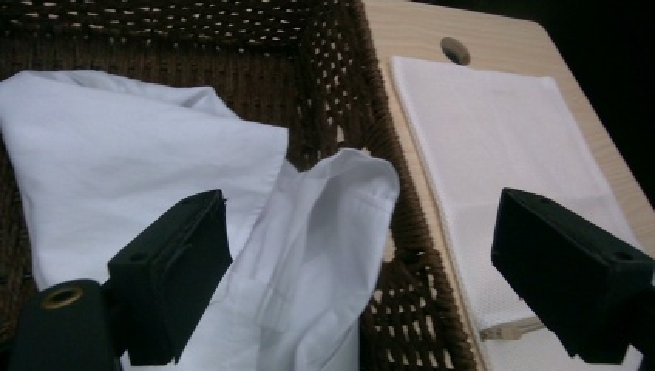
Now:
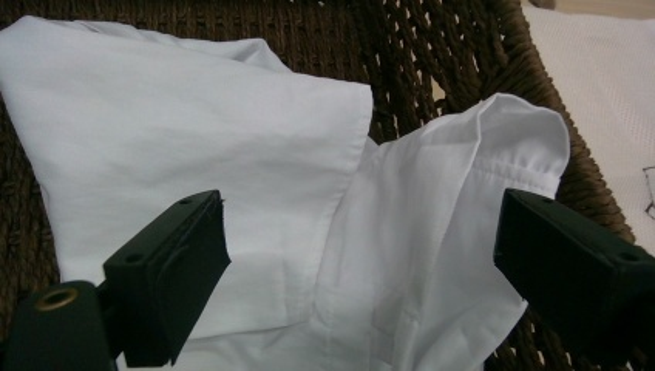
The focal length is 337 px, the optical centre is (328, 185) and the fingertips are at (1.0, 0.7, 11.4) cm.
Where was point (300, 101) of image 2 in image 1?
[230, 140]
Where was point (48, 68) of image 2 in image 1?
[38, 111]
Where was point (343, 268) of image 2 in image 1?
[258, 265]
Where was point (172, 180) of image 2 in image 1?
[128, 195]
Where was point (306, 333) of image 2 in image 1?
[220, 309]
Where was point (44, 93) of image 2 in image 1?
[34, 129]
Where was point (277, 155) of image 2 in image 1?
[210, 179]
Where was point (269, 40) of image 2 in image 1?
[219, 85]
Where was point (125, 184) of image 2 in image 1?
[92, 198]
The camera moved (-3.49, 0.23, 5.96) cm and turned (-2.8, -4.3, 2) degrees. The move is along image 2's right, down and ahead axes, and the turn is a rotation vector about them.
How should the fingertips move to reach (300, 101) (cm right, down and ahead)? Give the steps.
In image 1: (230, 140)
Lens distortion: small
Corrected for the turn = (230, 140) rotated by (2.8, 4.3, -2) degrees = (255, 127)
Shift in x = 255 - 300 = -45 px
Pixels from centre = 255 - 328 = -73 px
Depth = (focal length · move right - pixels from centre · move ahead) / shift = (337 · (-3.49) - (-73) · 5.96) / (-45) = (-1176.13 - (-435.08)) / (-45) = -741.05 / (-45) = 16.5 cm
Right of the camera = (x - centre x) · depth / focal length = (300 - 328) · 16.5 / 337 = -1.4 cm
Down from the camera = (y - centre y) · depth / focal length = (101 - 185) · 16.5 / 337 = -4.1 cm
Offset = (right, down, depth) - fingertips = (-1.4, -4.1, 16.5) - (1.0, 0.7, 11.4) = (-2.4, -4.8, 5.1) cm
Between the fingers? no
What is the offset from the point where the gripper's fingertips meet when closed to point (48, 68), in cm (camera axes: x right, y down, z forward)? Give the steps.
In image 1: (38, 111)
Lens distortion: small
Corrected for the turn = (38, 111) rotated by (2.8, 4.3, -2) degrees = (74, 108)
Shift in y = 108 - 68 = 40 px
Pixels from centre = 108 - 185 = -77 px
Depth = (focal length · move down - pixels from centre · move ahead) / shift = (337 · 0.23 - (-77) · 5.96) / 40 = (77.51 - (-458.92)) / 40 = 536.43 / 40 = 13.4 cm
Right of the camera ≈ -11.3 cm
Down from the camera ≈ -4.7 cm
Offset = (right, down, depth) - fingertips = (-11.3, -4.7, 13.4) - (1.0, 0.7, 11.4) = (-12.3, -5.4, 2.0) cm
Between the fingers? no
